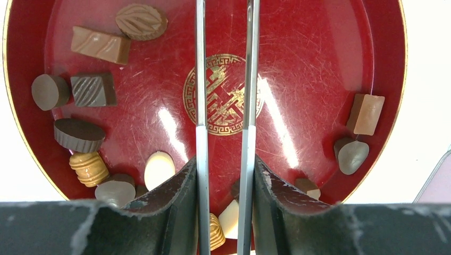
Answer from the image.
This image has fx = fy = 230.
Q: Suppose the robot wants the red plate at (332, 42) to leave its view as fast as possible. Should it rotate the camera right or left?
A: left
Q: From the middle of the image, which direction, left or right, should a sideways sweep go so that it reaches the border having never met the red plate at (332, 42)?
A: left
